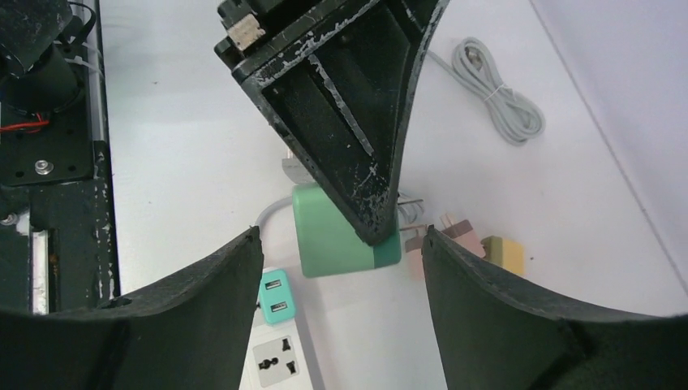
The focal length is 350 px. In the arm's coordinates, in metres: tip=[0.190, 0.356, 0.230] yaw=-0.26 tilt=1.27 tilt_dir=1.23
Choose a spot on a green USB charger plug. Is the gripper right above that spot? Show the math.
Green USB charger plug: pixel (335, 253)
Spot straight below the gripper: (343, 234)
Offset right in the image ≈ -0.002 m
Offset up in the image ≈ -0.008 m
Image right, in the arm's axes = (cos(yaw), sin(yaw)) = (cos(-0.26), sin(-0.26)) = (0.966, -0.257)
Image up, in the arm's axes = (-sin(yaw), cos(yaw)) = (0.257, 0.966)
Move = offset right × image right + offset up × image up = -0.002 × (0.966, -0.257) + (-0.008) × (0.257, 0.966) = (-0.004, -0.007) m
New position = tip + move = (0.190, 0.356) + (-0.004, -0.007) = (0.186, 0.349) m
Length of the move = √((-0.004)² + (-0.007)²) = 0.008 m
Lined up (within 0.02 m)? 0.008 < 0.02, so yes
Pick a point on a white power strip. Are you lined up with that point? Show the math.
White power strip: pixel (276, 367)
Spot straight below the gripper: (343, 234)
Offset right in the image ≈ -0.011 m
Offset up in the image ≈ -0.068 m
Image right, in the arm's axes = (cos(yaw), sin(yaw)) = (cos(-0.26), sin(-0.26)) = (0.966, -0.257)
Image up, in the arm's axes = (-sin(yaw), cos(yaw)) = (0.257, 0.966)
Move = offset right × image right + offset up × image up = -0.011 × (0.966, -0.257) + (-0.068) × (0.257, 0.966) = (-0.028, -0.063) m
New position = tip + move = (0.190, 0.356) + (-0.028, -0.063) = (0.162, 0.293) m
Length of the move = √((-0.028)² + (-0.063)²) = 0.069 m
Lined up (within 0.02 m)? 0.069 ≥ 0.02, so no
